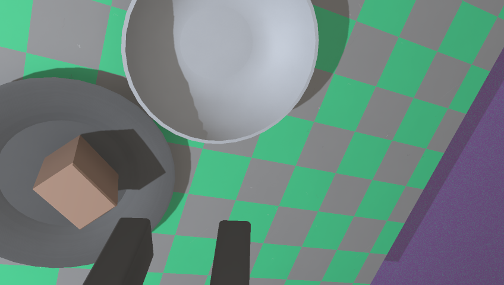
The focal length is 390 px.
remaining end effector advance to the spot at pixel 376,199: 0.33 metres.
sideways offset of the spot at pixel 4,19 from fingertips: 0.17 metres to the left.
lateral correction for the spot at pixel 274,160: Right.
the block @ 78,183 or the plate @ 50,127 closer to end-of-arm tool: The block.
